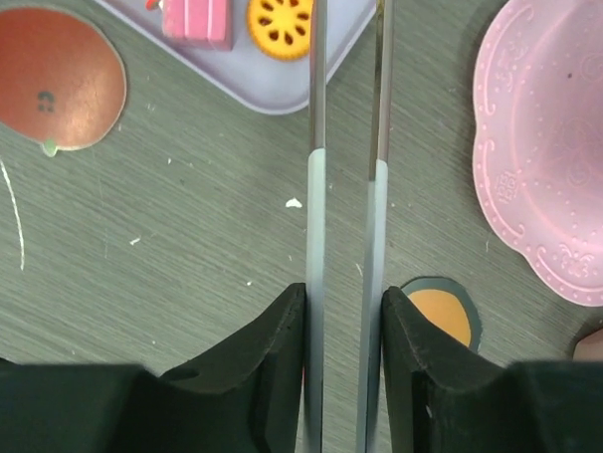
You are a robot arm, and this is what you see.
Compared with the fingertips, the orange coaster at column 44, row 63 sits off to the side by 17.7 centimetres to the left.
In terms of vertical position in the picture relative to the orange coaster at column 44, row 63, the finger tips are further down.
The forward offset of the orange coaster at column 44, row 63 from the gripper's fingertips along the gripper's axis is 16.0 centimetres.
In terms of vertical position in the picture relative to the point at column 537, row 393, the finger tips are further up.
